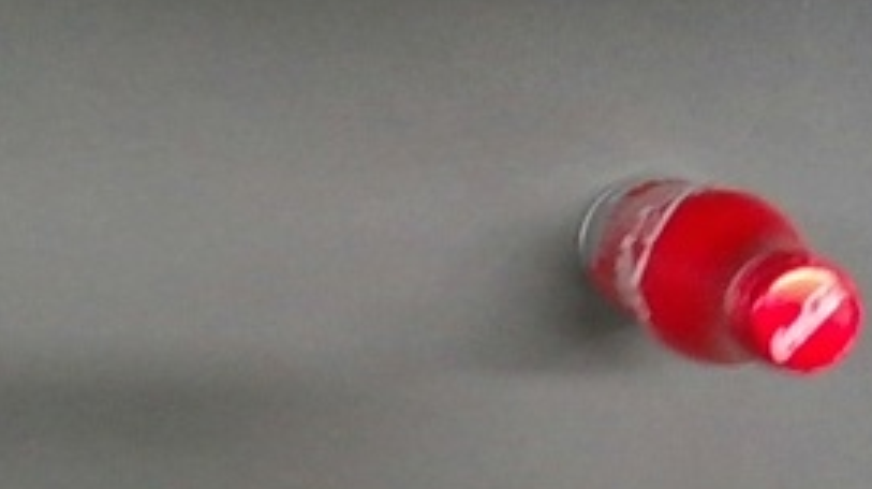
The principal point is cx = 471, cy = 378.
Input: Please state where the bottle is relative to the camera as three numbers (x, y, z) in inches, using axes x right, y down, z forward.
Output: (2.4, -1.1, 12.5)
